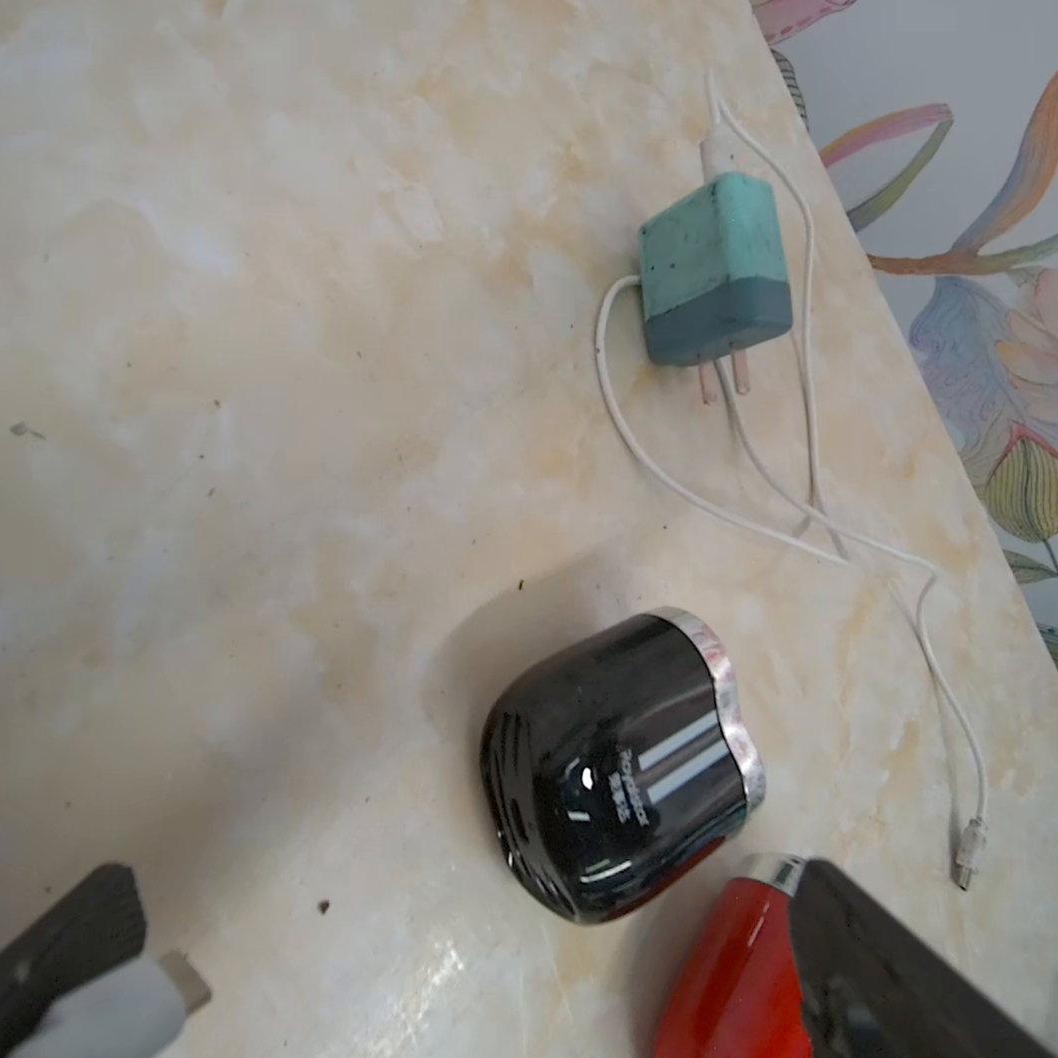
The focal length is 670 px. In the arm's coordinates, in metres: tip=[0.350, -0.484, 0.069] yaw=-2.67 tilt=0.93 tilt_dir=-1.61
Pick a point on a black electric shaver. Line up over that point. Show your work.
Black electric shaver: at (626, 768)
Going straight down, the gripper lands at: (322, 853)
Offset right in the image: about 0.055 m
Offset up in the image: about 0.016 m
Image right, in the arm's axes = (cos(yaw), sin(yaw)) = (cos(-2.67), sin(-2.67)) = (-0.891, -0.454)
Image up, in the arm's axes = (-sin(yaw), cos(yaw)) = (0.454, -0.891)
Move = offset right * image right + offset up * image up = 0.055 * (-0.891, -0.454) + 0.016 * (0.454, -0.891) = (-0.042, -0.039) m
New position = tip + move = (0.350, -0.484) + (-0.042, -0.039) = (0.308, -0.523) m
Length of the move = sqrt((-0.042)^2 + (-0.039)^2) = 0.057 m
Lined up before the move (within 0.02 m)? 0.057 >= 0.02, so no
